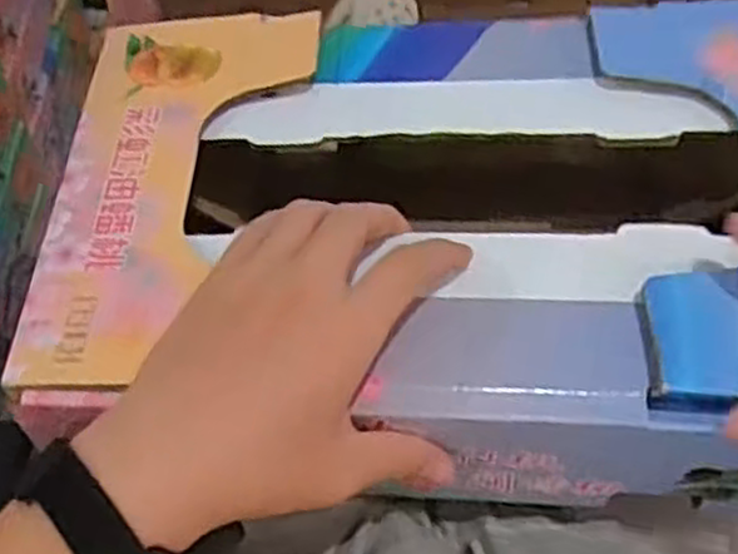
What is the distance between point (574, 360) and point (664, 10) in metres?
0.236

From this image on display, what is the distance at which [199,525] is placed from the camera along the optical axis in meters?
0.331

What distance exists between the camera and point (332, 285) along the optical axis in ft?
1.213

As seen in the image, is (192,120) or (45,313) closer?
(45,313)

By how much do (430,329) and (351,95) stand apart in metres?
0.158

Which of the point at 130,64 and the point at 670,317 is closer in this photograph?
the point at 670,317

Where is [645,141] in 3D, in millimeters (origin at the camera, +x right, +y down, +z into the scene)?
(137, -69, 493)

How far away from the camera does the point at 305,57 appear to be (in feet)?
1.705

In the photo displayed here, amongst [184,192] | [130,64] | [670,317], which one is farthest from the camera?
[130,64]

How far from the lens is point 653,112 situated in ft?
1.633

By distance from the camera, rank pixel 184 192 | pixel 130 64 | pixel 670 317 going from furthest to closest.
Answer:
pixel 130 64 > pixel 184 192 > pixel 670 317

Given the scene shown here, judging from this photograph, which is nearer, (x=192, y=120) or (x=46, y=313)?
(x=46, y=313)

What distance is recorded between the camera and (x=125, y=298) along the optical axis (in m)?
0.416

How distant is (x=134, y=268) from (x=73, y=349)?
0.048 m

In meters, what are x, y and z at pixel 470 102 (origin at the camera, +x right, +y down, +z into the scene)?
(0.053, -0.094, 0.511)

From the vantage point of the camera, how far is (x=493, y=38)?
534 millimetres

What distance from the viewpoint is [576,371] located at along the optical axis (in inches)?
16.44

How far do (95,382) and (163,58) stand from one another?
0.222m

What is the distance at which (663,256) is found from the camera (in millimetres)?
434

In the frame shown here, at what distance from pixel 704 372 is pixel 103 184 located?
29.4cm

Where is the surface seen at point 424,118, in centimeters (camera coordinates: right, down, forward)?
(2.8, -8.5, 50.6)

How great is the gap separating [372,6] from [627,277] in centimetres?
86.9

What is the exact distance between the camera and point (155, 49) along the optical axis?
1.753 ft
